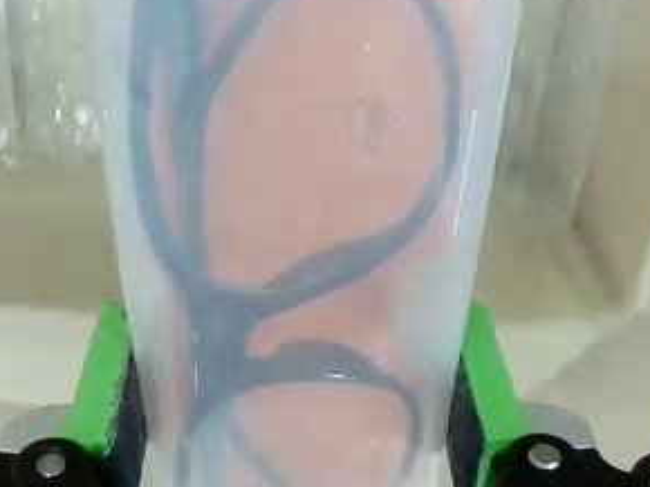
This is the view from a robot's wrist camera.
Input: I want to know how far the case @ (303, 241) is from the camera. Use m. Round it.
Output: About 0.12 meters.
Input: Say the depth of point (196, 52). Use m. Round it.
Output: Depth: 0.11 meters.
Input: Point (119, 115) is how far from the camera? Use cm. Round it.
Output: The camera is 11 centimeters from point (119, 115).
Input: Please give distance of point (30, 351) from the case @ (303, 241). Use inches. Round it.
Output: My estimate is 7 inches.
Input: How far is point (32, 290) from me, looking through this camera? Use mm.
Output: It's about 256 millimeters away.
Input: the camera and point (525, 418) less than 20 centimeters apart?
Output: Yes
